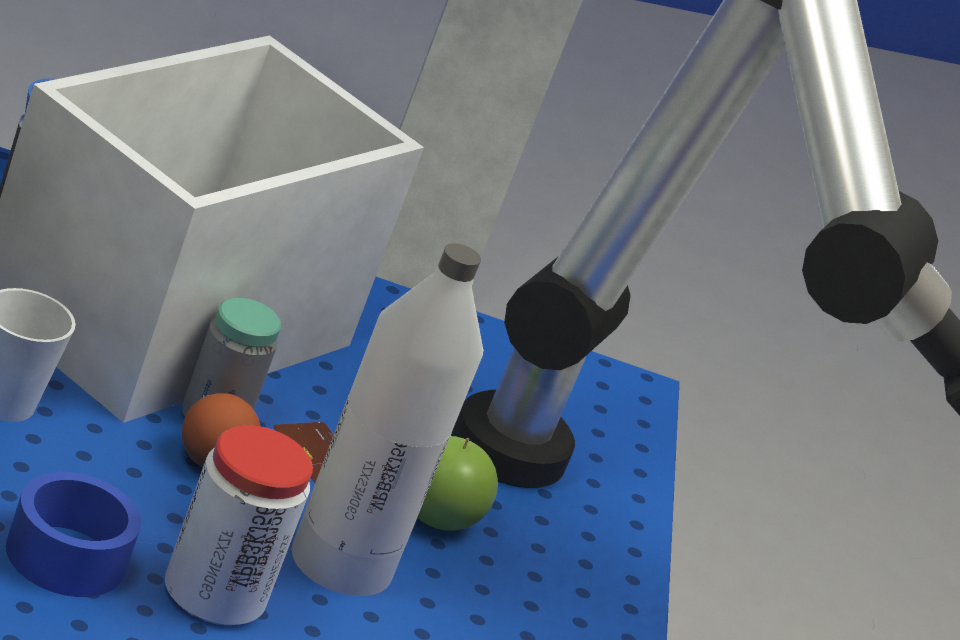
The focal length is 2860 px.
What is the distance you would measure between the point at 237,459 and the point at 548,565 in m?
0.389

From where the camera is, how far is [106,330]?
7.971 feet

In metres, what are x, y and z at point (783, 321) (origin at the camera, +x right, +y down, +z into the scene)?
(0.472, 0.002, 4.444)

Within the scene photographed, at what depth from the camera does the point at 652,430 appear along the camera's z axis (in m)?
2.726

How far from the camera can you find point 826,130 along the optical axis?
7.387ft

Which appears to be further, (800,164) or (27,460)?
(800,164)

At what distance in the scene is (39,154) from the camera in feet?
7.984

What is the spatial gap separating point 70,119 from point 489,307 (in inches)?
71.33

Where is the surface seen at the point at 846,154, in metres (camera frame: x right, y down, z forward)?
(0.287, -0.130, 2.242)

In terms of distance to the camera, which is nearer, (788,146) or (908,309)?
(908,309)

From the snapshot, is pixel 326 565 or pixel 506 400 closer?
pixel 326 565

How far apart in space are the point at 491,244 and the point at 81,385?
1.913 meters

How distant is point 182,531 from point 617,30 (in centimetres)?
305.0

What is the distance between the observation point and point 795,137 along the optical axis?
198.53 inches

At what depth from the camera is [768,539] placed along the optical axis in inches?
153.34

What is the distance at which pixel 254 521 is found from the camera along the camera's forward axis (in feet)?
7.197

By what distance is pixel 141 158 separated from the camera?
2374mm

